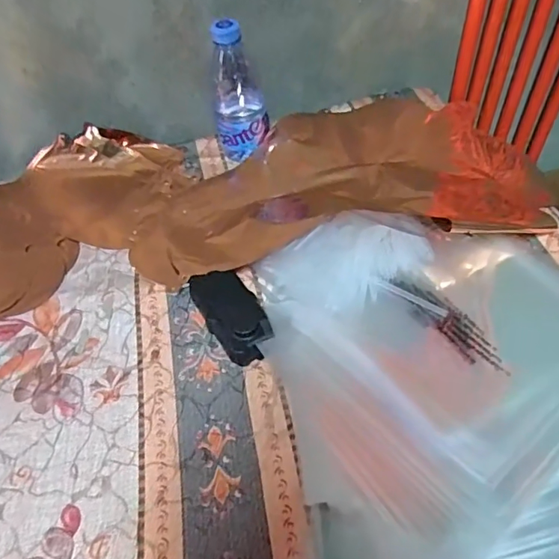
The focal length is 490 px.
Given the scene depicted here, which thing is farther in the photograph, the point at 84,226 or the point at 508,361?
the point at 84,226

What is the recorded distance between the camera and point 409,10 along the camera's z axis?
594 mm

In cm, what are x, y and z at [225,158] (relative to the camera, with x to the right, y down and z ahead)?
(-7.0, -15.6, 63.5)

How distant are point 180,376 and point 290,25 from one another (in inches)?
16.85

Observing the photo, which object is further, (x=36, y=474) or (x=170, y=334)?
(x=170, y=334)

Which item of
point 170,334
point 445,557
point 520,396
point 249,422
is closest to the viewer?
point 445,557

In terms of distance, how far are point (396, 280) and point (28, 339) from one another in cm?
36.4

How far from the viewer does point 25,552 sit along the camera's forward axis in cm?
35.5

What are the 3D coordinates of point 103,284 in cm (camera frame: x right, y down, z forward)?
(-18.8, 0.6, 52.5)

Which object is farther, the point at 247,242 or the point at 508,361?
the point at 247,242

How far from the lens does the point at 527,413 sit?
36.0 cm

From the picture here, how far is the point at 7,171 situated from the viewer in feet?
2.080

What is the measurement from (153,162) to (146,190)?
0.162ft

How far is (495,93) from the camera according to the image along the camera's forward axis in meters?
0.704

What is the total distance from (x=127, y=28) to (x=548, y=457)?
22.50 inches

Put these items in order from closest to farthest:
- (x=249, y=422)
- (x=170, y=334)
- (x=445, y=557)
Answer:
(x=445, y=557), (x=249, y=422), (x=170, y=334)

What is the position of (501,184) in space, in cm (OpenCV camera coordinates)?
(23.7, -10.2, 52.5)

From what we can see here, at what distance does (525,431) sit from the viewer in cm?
35.1

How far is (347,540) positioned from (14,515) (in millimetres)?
253

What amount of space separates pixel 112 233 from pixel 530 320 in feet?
1.450

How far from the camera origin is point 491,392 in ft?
1.215

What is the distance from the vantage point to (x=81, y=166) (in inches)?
24.88

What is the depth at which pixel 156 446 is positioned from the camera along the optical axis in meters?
0.404
